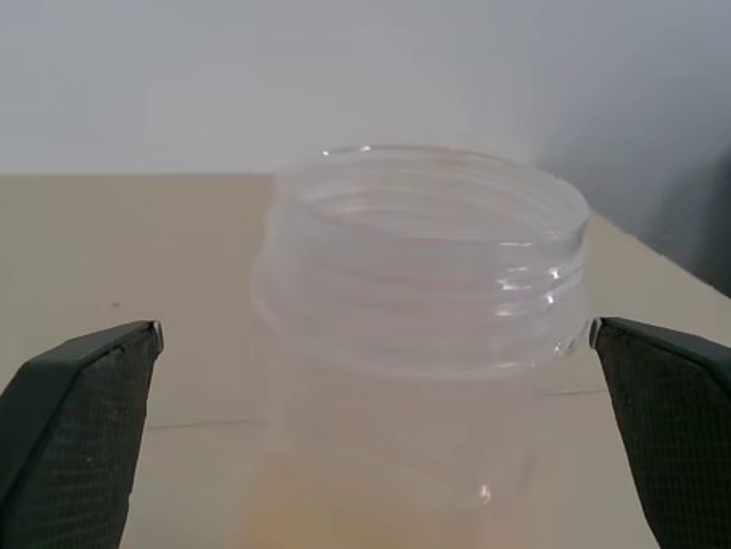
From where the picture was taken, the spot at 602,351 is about 100 millimeters away.
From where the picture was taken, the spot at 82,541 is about 68 millimeters away.
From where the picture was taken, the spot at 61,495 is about 63 millimeters away.
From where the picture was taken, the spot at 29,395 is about 66 millimeters away.
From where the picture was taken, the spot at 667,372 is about 80 millimeters away.
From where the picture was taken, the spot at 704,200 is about 859 millimeters away.
